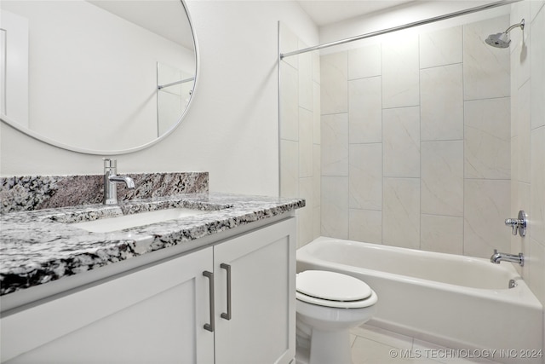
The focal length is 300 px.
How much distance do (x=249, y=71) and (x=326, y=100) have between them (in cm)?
113

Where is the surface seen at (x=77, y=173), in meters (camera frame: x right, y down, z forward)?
(-0.63, -0.03, 0.96)

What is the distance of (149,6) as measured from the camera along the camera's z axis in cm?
119

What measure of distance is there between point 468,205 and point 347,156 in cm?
100

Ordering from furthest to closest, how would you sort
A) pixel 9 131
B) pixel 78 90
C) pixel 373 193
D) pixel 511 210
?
1. pixel 373 193
2. pixel 511 210
3. pixel 78 90
4. pixel 9 131

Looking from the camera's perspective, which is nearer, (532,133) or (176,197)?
(176,197)

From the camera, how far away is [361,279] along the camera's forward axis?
1.90 m

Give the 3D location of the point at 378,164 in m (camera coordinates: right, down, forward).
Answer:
(0.91, -0.15, 2.56)

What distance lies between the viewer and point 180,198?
3.80ft

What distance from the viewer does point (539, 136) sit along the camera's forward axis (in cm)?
146

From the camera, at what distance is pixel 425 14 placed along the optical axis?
2422 mm

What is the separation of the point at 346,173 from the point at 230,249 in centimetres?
211

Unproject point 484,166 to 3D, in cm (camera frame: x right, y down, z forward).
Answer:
(154, -11, 217)

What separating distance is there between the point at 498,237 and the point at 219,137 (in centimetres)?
209

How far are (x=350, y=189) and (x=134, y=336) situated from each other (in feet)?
7.74

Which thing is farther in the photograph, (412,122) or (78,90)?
(412,122)

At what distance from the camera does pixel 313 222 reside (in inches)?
106

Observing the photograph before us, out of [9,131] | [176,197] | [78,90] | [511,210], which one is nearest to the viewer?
[9,131]

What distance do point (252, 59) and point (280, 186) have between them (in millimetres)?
882

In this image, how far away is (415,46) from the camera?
93.9 inches

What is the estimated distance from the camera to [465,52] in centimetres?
221

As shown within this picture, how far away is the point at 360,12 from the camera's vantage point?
260 centimetres
